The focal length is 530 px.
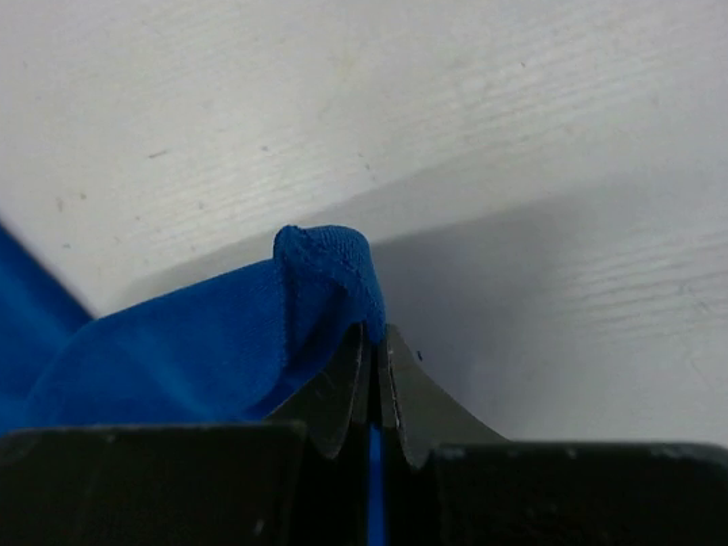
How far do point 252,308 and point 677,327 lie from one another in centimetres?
15.2

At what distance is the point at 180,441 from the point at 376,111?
17.9 centimetres

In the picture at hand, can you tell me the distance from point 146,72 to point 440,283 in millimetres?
152

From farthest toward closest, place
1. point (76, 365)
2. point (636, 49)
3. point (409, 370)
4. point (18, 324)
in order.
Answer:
1. point (18, 324)
2. point (76, 365)
3. point (636, 49)
4. point (409, 370)

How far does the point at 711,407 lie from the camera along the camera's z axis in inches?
7.10

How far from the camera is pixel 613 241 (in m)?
0.18

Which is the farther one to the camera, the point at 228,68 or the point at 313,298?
the point at 228,68

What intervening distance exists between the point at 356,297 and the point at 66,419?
166mm

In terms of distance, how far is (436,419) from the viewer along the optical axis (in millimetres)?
82

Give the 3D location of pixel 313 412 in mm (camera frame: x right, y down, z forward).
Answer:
(-8, 22, 86)

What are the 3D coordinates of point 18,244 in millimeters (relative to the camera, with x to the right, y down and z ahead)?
(-172, -14, 267)

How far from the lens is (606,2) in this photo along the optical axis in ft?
0.55

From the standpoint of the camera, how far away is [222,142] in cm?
22.1

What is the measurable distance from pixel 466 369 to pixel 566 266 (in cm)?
5.5

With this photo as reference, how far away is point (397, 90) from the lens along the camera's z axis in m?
0.19

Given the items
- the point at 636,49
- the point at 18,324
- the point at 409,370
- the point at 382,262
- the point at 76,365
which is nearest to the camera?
the point at 409,370

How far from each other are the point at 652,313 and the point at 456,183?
0.270 ft

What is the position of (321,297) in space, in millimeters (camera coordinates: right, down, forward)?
(-14, 8, 179)

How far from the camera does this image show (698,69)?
0.16m

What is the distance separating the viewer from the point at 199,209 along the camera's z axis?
0.23 metres

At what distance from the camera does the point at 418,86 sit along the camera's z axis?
19.1cm

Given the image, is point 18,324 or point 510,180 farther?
point 18,324

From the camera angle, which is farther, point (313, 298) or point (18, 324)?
point (18, 324)
